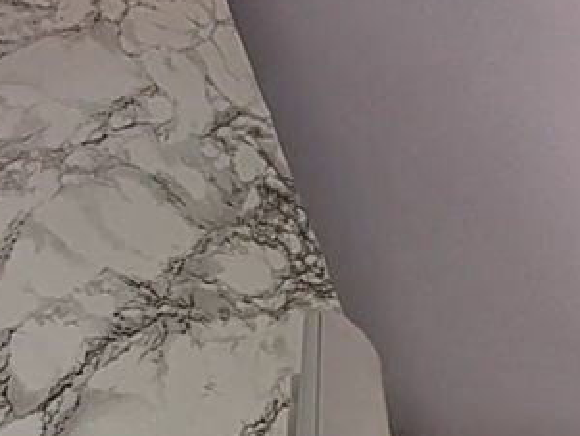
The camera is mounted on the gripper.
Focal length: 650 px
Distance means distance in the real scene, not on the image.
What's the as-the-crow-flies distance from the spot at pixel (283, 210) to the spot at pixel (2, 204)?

~33.9 cm.

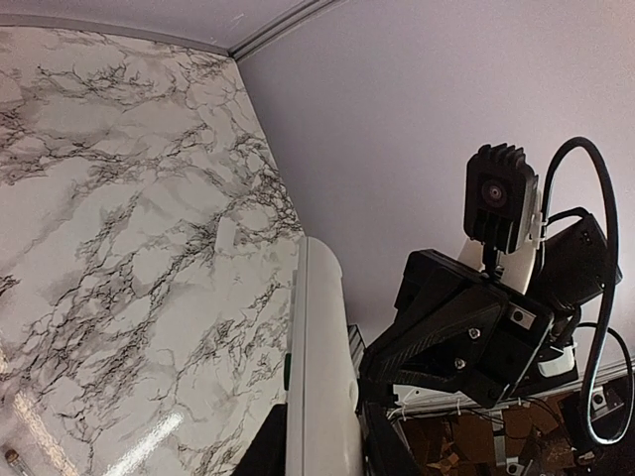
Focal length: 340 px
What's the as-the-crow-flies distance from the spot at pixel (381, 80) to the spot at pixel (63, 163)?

~58.1 cm.

